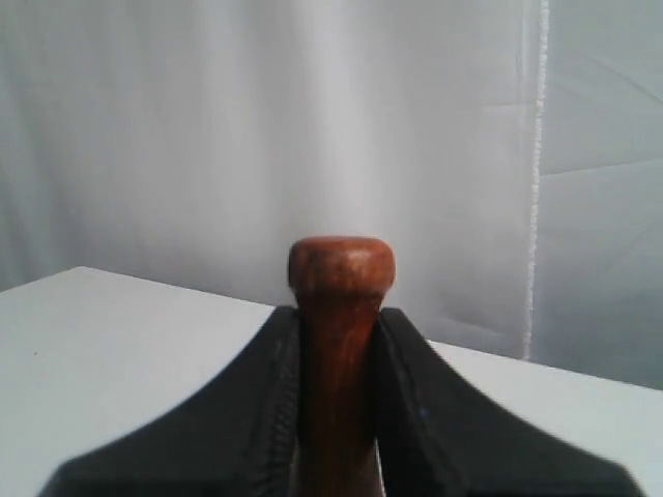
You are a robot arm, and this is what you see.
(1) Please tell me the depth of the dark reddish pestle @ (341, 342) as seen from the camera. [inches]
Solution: 4.0 in
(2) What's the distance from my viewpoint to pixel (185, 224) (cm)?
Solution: 76.7 cm
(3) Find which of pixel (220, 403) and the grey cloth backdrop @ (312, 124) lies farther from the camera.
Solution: The grey cloth backdrop @ (312, 124)
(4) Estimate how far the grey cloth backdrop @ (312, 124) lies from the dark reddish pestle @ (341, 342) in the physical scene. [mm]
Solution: 516 mm
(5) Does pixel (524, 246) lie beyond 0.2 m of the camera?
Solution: Yes
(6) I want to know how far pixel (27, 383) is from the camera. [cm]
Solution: 51.5 cm
